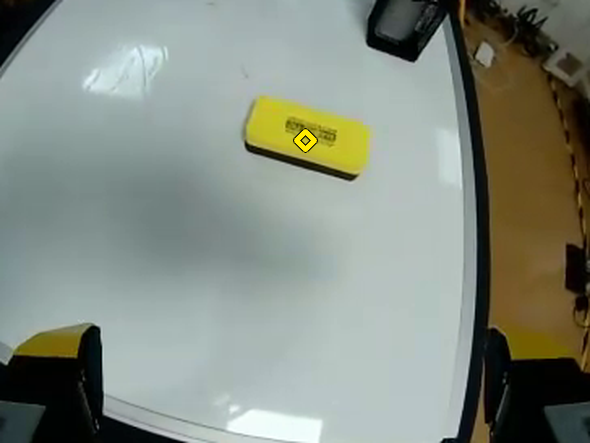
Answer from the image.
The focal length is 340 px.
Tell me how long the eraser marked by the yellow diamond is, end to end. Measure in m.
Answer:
0.112m
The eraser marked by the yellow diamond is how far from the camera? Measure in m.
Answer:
0.295m
